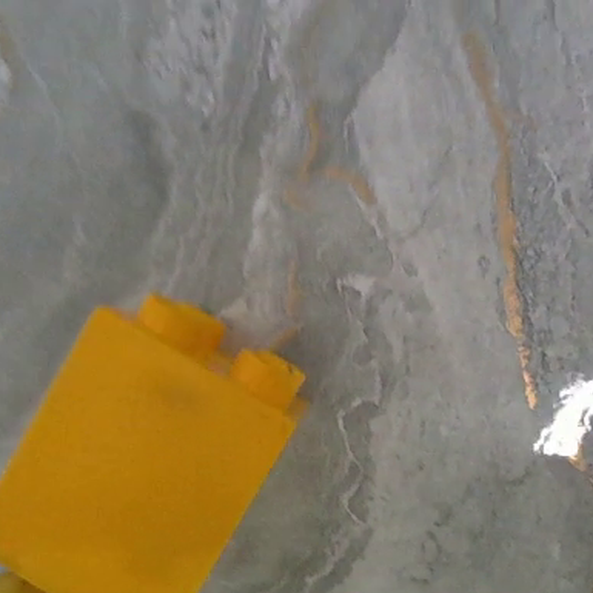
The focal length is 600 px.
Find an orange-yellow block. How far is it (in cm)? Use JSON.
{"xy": [153, 442], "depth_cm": 8.1}
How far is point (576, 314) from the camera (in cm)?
10.9
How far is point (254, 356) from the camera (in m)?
0.085
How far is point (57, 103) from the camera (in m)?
0.112
